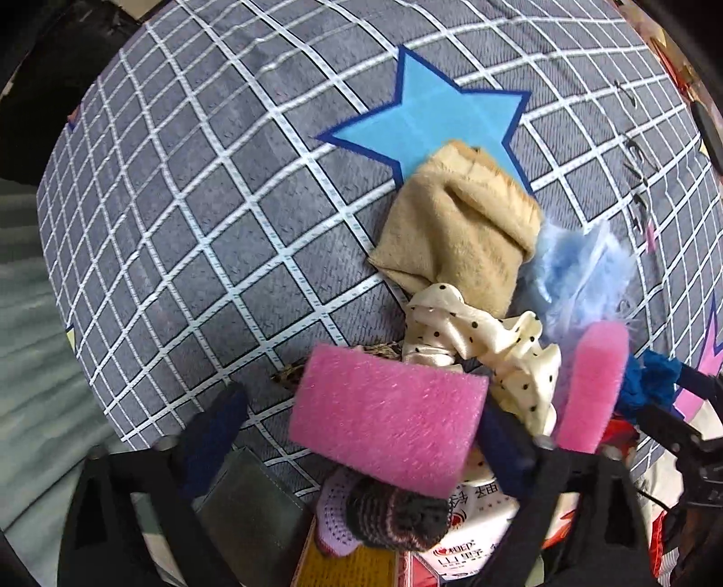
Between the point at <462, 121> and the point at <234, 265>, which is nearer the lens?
point at <462, 121>
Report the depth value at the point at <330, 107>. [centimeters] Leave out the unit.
12.9
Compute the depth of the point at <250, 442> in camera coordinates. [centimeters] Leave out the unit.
18.0
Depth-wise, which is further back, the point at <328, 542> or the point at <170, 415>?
point at <170, 415>
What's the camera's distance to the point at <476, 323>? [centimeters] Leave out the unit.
9.5
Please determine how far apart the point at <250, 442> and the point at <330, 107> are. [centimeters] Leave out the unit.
23.1
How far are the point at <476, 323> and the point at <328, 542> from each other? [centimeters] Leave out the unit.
13.2
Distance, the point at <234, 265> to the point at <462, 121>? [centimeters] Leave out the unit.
15.8
